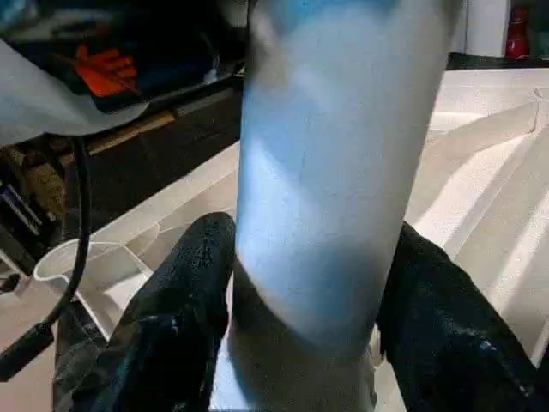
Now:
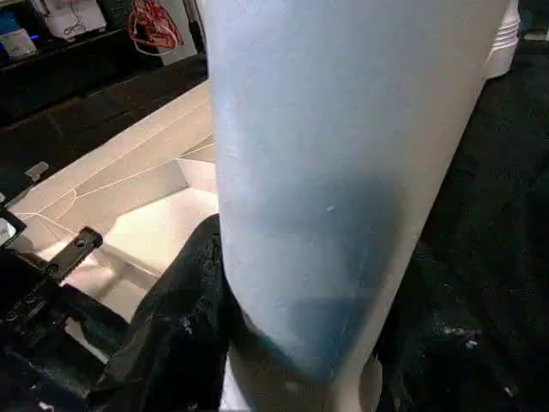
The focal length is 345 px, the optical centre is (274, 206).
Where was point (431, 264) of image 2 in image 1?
on the gripper
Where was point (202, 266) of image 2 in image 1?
on the gripper
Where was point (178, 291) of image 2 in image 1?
on the gripper
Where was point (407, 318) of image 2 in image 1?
on the gripper
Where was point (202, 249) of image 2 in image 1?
on the gripper
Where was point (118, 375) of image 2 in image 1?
on the gripper
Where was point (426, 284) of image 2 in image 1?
on the gripper
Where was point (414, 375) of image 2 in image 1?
on the gripper
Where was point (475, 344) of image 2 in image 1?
on the gripper
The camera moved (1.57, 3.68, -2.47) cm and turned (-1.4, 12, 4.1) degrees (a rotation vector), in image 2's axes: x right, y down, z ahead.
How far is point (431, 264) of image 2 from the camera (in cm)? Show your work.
In image 1: it moves with the camera, so can't triangulate
Depth by eye ≈ 7.1 cm
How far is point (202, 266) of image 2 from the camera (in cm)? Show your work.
In image 1: it moves with the camera, so can't triangulate
Depth by eye ≈ 7.2 cm
